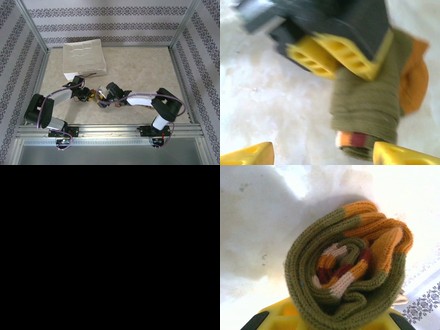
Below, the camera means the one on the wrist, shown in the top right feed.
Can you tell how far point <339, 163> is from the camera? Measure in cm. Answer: 14.7cm, roughly.
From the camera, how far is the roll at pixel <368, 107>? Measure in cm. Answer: Around 12.0cm.
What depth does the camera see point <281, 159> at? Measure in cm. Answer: Its depth is about 15.4cm.
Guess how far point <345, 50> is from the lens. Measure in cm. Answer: Close to 10.0cm.
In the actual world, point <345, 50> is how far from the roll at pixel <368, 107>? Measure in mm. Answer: Around 46mm.
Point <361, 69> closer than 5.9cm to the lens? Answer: No
